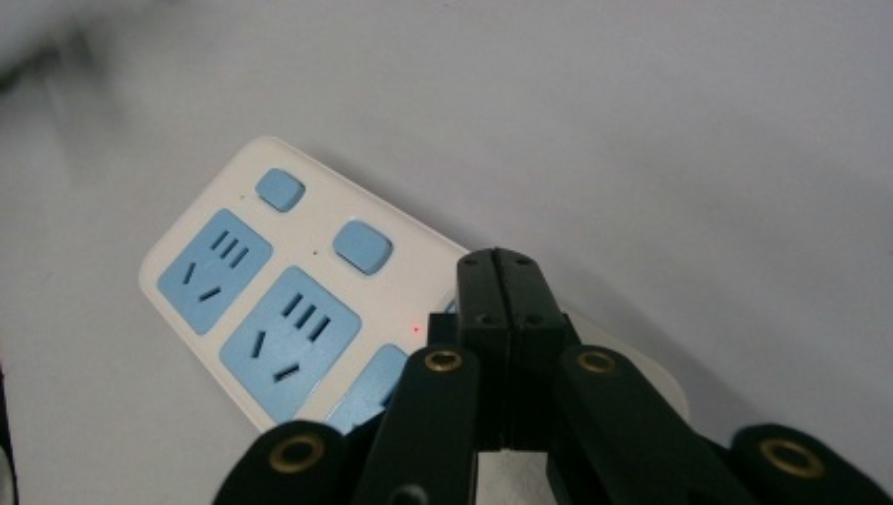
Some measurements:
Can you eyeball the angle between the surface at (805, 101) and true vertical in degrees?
90 degrees.
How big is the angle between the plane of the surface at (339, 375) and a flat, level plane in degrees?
1 degree.
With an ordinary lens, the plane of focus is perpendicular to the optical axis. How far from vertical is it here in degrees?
59 degrees.
